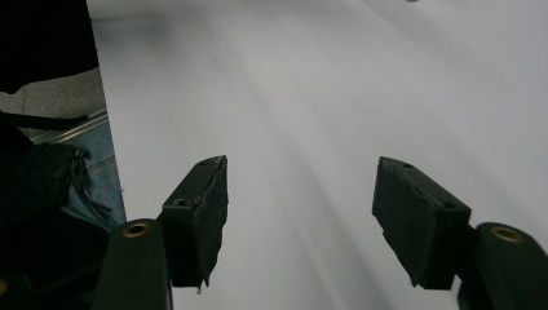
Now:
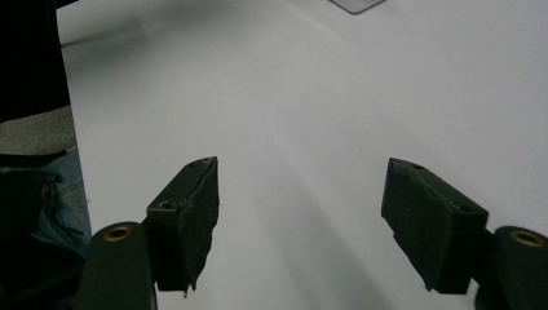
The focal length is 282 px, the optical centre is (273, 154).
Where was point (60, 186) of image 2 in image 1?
[88, 162]
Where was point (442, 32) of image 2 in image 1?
[514, 31]
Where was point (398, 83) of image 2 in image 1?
[458, 88]
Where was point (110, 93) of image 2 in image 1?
[142, 73]
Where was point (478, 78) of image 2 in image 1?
out of view
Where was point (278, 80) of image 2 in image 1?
[322, 73]
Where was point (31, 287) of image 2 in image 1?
[64, 261]
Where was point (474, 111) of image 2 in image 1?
[547, 129]
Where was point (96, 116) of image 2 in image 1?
[128, 97]
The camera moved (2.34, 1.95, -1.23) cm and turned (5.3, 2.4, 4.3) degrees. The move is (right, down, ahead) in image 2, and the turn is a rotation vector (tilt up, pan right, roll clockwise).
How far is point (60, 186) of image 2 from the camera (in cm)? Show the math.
Match in image 1: (88, 162)
Lens distortion: small
Without the rotation = (88, 162) rotated by (-5.3, -2.4, -4.3) degrees = (71, 204)
Shift in y = 204 - 186 = 18 px
Pixels from centre = 204 - 154 = 50 px
Depth = (focal length * move down - pixels from centre * move ahead) / shift = (282 * 1.95 - 50 * (-1.23)) / 18 = (549.9 - (-61.5)) / 18 = 611.4 / 18 = 34.0 cm
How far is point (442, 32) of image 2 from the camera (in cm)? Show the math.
Match in image 1: (514, 31)
Lens distortion: small
Without the rotation = (514, 31) rotated by (-5.3, -2.4, -4.3) degrees = (478, 48)
Shift in x = 478 - 442 = 36 px
Pixels from centre = 478 - 273 = 205 px
Depth = (focal length * move right - pixels from centre * move ahead) / shift = (282 * 2.34 - 205 * (-1.23)) / 36 = (659.88 - (-252.15)) / 36 = 912.03 / 36 = 25.3 cm
